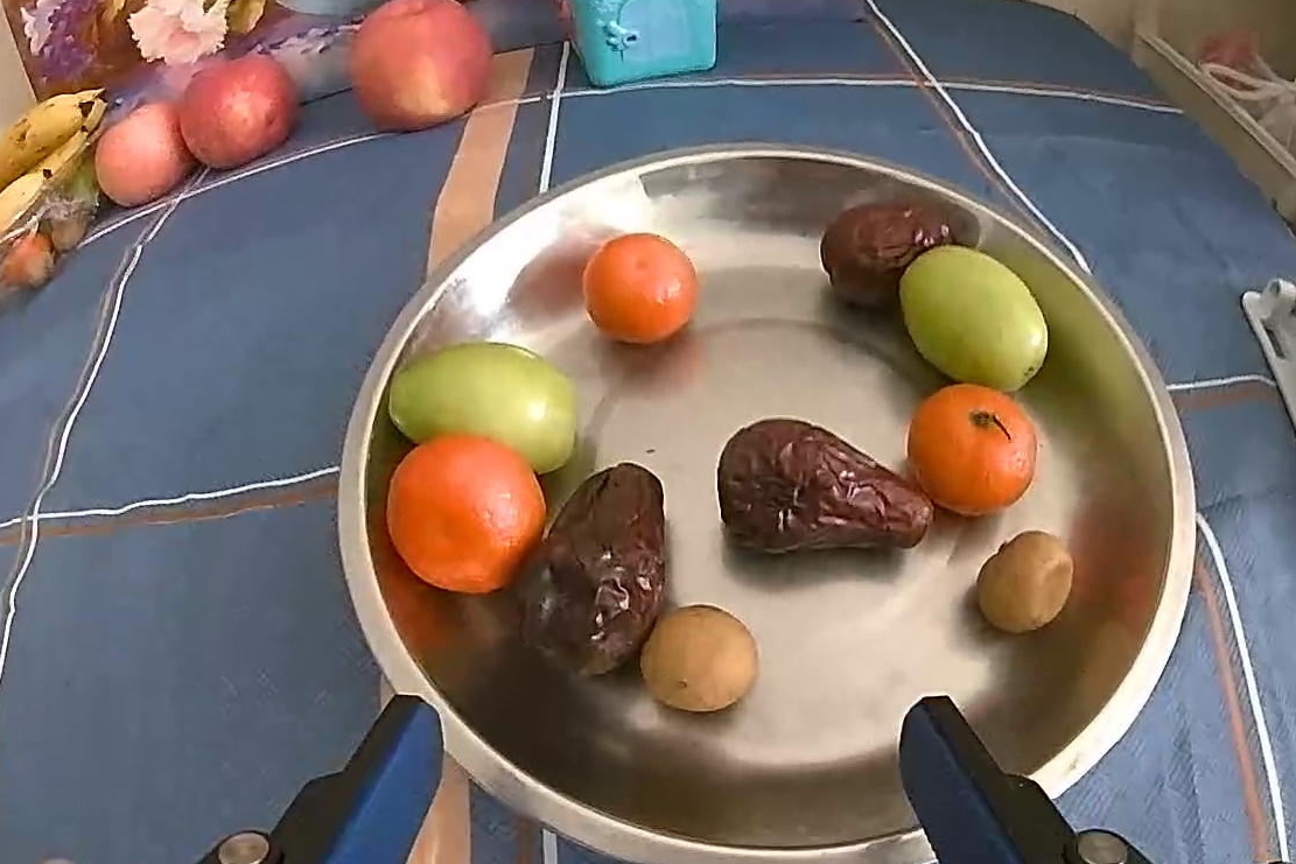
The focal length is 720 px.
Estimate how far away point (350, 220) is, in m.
0.28
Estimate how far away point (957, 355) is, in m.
0.19
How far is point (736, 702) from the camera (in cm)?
17.0
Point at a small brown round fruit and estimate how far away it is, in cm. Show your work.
Pixel: (700, 658)
Opposite edges: (639, 659), (758, 659)
Span in the image = 758 − 639 = 119 px
Physical span ≈ 2.7 cm
Depth = focal length × physical span ÷ span in the image = 720 × 2.7 ÷ 119 = 16.3 cm
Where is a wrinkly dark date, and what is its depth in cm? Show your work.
Pixel: (601, 568)
Opposite edges: (544, 535), (667, 603)
Span in the image = √((667 − 544)² + (603 − 535)²) = 141 px
Physical span ≈ 3.2 cm
Depth = focal length × physical span ÷ span in the image = 720 × 3.2 ÷ 141 = 16.3 cm
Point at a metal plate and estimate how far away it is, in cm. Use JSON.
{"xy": [1126, 370], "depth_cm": 17.6}
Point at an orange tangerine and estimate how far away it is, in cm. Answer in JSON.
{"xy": [467, 512], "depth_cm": 15.9}
